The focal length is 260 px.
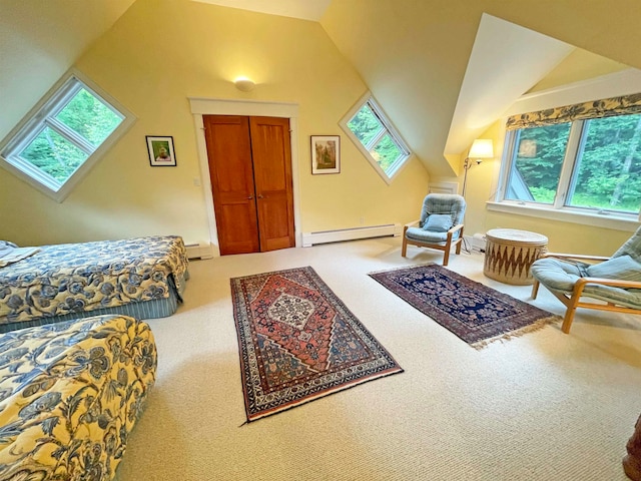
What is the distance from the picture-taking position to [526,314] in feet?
7.89

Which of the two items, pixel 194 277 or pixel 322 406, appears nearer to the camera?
pixel 322 406

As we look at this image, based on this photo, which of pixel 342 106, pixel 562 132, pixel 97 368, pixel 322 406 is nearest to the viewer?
pixel 97 368

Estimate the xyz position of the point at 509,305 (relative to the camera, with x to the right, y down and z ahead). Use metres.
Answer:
(1.83, 0.63, 2.55)

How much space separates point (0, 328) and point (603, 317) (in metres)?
5.06

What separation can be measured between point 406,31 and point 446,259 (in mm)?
2718

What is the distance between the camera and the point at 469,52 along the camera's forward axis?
2.63m

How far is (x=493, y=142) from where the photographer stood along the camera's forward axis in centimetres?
388

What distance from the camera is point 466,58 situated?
271 cm

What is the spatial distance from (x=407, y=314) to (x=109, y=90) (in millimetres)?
4269

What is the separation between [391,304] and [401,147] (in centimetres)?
329

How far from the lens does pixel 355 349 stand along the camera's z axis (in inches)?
78.9

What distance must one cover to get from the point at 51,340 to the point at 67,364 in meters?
0.33

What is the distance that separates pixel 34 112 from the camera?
302cm

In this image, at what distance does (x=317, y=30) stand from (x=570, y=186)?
390 cm

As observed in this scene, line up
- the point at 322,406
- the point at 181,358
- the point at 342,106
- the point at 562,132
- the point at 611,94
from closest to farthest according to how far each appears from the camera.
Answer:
the point at 322,406, the point at 181,358, the point at 611,94, the point at 562,132, the point at 342,106

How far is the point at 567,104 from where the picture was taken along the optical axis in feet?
9.77

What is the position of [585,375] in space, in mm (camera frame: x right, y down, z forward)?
(1732, 881, 1722)

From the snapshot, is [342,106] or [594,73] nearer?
[594,73]

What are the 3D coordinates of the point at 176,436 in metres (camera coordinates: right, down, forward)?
(-0.75, 1.03, 1.38)

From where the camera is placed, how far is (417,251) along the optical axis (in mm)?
4227

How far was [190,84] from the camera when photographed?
11.3 feet

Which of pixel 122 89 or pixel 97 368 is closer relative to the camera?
pixel 97 368
